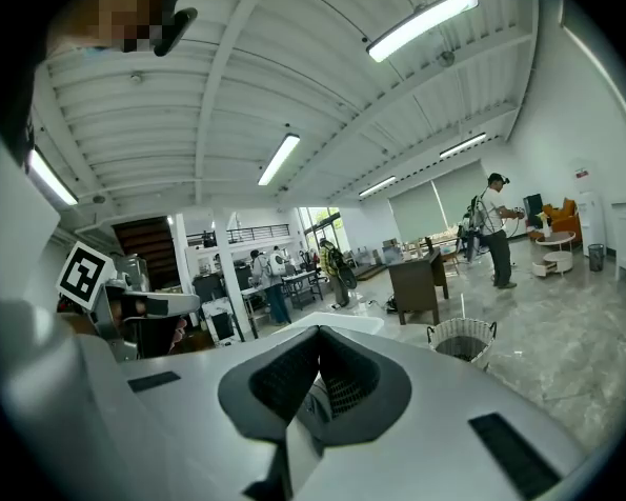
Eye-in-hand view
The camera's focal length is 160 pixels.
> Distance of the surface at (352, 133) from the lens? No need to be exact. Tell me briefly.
Around 2.0 m.
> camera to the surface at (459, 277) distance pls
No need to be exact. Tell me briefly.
Depth: 2.2 m.
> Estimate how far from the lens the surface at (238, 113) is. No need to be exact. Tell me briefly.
It's 1.4 m away.
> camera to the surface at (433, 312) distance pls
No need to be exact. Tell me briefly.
1.3 m.
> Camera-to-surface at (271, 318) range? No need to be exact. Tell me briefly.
It's 3.0 m away.
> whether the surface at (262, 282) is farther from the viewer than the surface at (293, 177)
No
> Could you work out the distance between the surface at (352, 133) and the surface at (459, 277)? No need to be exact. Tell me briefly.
It comes to 3.0 m.
